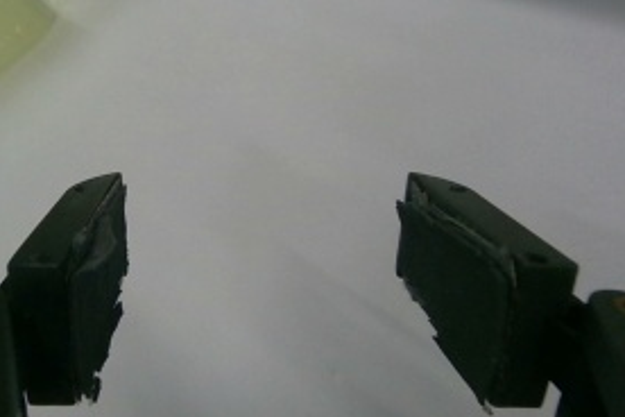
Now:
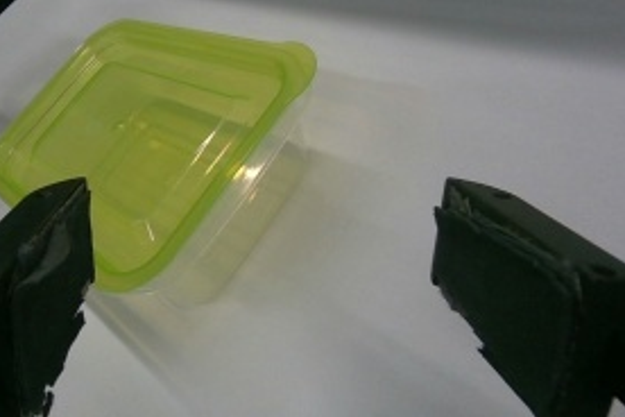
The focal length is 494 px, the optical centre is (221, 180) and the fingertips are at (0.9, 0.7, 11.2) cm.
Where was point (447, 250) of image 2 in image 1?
[415, 191]
